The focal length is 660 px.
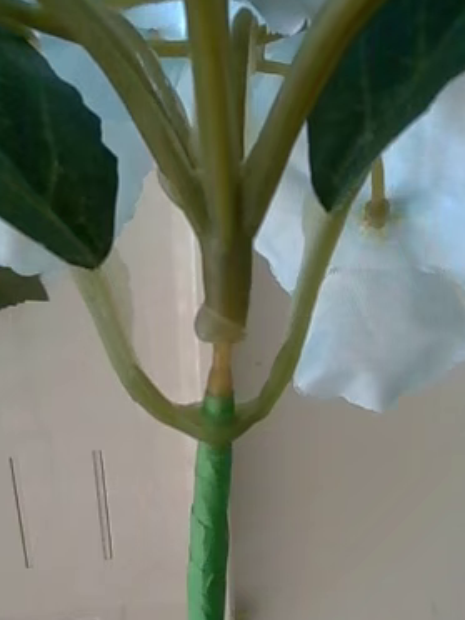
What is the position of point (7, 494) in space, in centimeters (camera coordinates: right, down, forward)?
(-13.1, 10.7, 36.7)

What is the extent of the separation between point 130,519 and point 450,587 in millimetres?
233

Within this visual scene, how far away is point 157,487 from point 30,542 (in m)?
0.083

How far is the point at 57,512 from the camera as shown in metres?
0.374

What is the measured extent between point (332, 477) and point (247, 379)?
0.294 ft

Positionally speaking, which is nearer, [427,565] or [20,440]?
[20,440]

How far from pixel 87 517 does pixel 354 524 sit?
0.563 ft

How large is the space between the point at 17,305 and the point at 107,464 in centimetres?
10.5

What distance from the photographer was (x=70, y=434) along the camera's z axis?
365 millimetres

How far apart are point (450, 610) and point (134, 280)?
1.065 feet

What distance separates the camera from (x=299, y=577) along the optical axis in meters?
0.422

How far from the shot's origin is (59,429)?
14.30 inches

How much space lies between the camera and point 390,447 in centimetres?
41.0

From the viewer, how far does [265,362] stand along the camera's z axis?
381 mm

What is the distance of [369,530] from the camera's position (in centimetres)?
42.2

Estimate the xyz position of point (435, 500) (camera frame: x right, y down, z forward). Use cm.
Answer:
(13.4, 12.6, 42.5)

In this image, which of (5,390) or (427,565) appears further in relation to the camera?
(427,565)

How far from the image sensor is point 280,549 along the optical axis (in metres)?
0.414

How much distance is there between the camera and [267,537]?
1.345 ft

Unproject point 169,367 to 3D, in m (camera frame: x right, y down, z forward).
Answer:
(-0.035, 0.033, 0.363)
